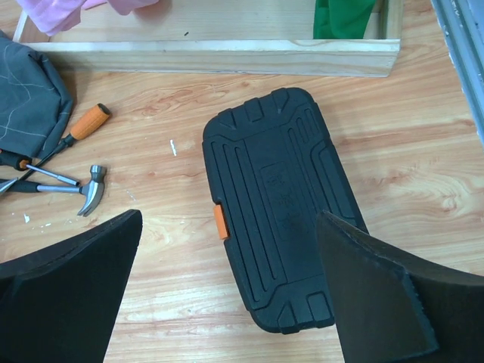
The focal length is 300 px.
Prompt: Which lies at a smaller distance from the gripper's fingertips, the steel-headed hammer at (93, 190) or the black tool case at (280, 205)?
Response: The black tool case.

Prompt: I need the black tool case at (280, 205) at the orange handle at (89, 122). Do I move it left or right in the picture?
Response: Left.

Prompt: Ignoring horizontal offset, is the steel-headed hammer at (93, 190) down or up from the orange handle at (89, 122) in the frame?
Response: Down.

